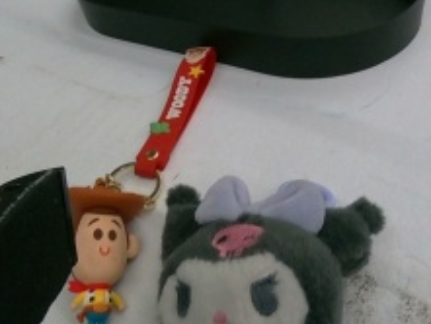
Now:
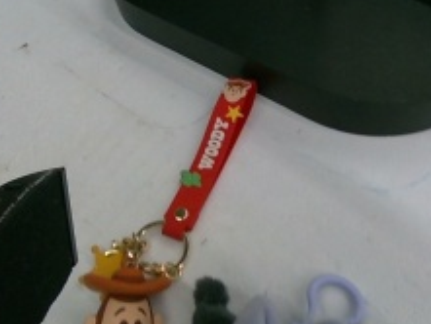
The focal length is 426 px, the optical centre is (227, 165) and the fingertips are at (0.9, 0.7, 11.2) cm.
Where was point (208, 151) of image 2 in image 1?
[174, 104]
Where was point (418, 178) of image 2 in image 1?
[370, 102]
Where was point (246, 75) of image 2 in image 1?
[205, 44]
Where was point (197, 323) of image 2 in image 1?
[171, 217]
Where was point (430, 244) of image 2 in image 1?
[389, 148]
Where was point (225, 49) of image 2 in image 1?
[183, 23]
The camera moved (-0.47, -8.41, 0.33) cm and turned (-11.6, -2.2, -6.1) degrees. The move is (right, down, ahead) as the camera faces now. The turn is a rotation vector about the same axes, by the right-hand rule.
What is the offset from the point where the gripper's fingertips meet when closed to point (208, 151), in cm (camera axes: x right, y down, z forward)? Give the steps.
In image 1: (174, 104)
Lens distortion: small
Corrected for the turn = (174, 104) rotated by (11.6, 2.2, 6.1) degrees = (200, 8)
Disparity in y = 8 − 151 = -143 px
Pixels from centre = 8 − 165 = -157 px
Depth = (focal length × move down − pixels from centre × move ahead) / disparity = (426 × (-8.41) − (-157) × 0.33) / (-143) = (-3582.66 − (-51.81)) / (-143) = -3530.85 / (-143) = 24.7 cm
Right of the camera = (x − centre x) × depth / focal length = (208 − 227) × 24.7 / 426 = -1.1 cm
Down from the camera = (y − centre y) × depth / focal length = (151 − 165) × 24.7 / 426 = -0.8 cm
From the fingertips = (right, down, depth) − fingertips = (-1.1, -0.8, 24.7) − (0.9, 0.7, 11.2) = (-2.0, -1.5, 13.5) cm
Would the fingertips close on that exact spot? no
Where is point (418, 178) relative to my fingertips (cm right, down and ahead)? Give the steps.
In image 1: (370, 102)
Lens distortion: small
Corrected for the turn = (370, 102) rotated by (11.6, 2.2, 6.1) degrees = (407, 26)
Disparity in y = 26 − 178 = -152 px
Pixels from centre = 26 − 165 = -139 px
Depth = (focal length × move down − pixels from centre × move ahead) / disparity = (426 × (-8.41) − (-139) × 0.33) / (-152) = (-3582.66 − (-45.87)) / (-152) = -3536.79 / (-152) = 23.3 cm
Right of the camera = (x − centre x) × depth / focal length = (418 − 227) × 23.3 / 426 = 10.4 cm
Down from the camera = (y − centre y) × depth / focal length = (178 − 165) × 23.3 / 426 = 0.7 cm
From the fingertips = (right, down, depth) − fingertips = (10.4, 0.7, 23.3) − (0.9, 0.7, 11.2) = (9.5, 0.0, 12.1) cm
Would the fingertips close on that exact spot? no
